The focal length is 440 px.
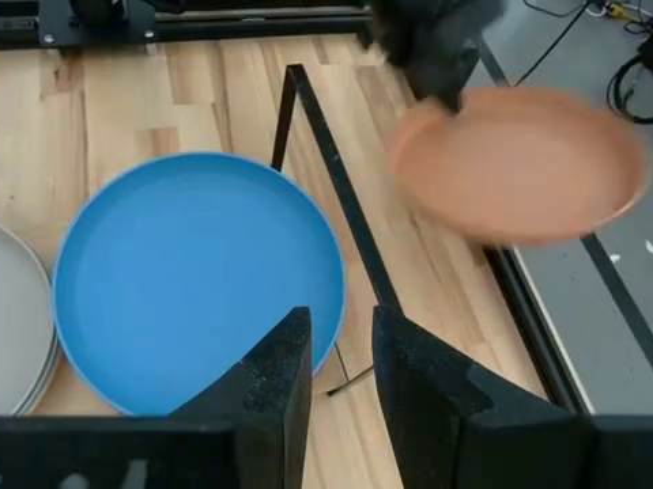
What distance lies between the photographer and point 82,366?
269 mm

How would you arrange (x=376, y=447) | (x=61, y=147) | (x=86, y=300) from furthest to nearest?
(x=61, y=147), (x=376, y=447), (x=86, y=300)

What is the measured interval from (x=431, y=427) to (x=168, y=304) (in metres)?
0.270

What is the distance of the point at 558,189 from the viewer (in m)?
0.349

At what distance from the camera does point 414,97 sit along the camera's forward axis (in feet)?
1.883

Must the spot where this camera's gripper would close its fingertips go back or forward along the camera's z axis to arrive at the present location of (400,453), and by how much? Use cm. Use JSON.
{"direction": "back", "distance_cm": 2.3}

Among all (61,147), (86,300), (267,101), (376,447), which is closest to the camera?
(86,300)

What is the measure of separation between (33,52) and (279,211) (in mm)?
389

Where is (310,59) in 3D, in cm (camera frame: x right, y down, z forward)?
(-2.1, -23.9, 57.1)

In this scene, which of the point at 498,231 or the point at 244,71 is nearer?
the point at 498,231

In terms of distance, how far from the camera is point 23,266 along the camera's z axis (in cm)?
32.8

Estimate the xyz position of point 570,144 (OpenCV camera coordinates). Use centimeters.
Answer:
(20.5, -8.4, 38.2)

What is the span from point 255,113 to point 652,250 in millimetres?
1706

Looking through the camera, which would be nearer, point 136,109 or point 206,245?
point 206,245

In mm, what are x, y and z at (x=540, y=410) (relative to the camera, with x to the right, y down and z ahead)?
(29, 22, 61)

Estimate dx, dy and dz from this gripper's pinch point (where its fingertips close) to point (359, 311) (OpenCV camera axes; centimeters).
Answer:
(2.6, 4.5, 31.6)

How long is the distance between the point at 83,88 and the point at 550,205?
1.587 feet

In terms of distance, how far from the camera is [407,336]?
0.088m

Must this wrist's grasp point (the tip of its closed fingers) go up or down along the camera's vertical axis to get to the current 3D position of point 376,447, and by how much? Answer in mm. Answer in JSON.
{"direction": "down", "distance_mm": 152}

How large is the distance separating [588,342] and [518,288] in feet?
3.942

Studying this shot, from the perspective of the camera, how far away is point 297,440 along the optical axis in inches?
3.09

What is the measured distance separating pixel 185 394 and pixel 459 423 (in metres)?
0.264

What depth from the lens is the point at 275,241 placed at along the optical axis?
0.335m

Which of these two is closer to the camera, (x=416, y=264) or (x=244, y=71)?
(x=416, y=264)

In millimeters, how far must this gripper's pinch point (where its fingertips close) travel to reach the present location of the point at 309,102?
219

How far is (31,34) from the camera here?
1.590 ft

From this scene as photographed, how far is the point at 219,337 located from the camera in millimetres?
307
